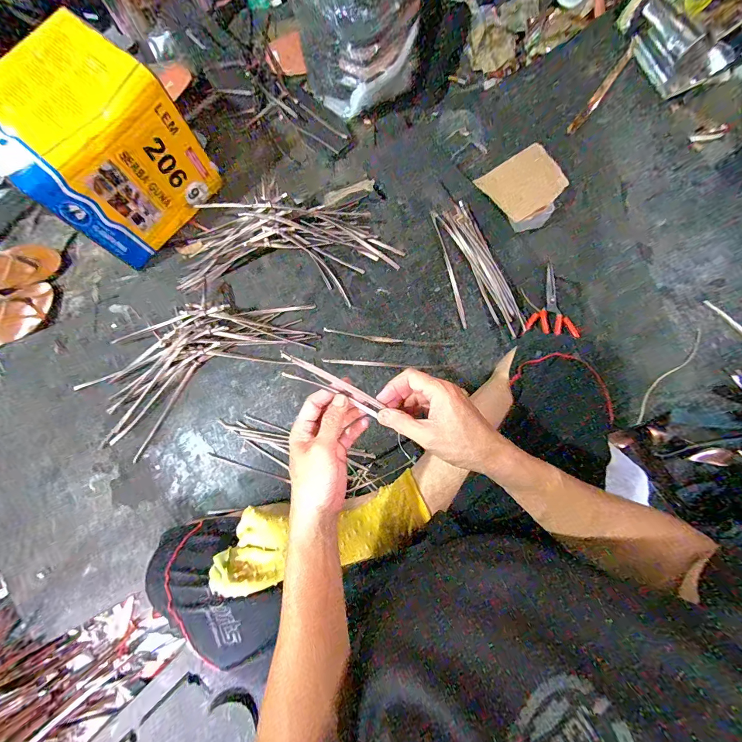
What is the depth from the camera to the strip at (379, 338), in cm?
61.3
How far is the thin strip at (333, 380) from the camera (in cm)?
36.9
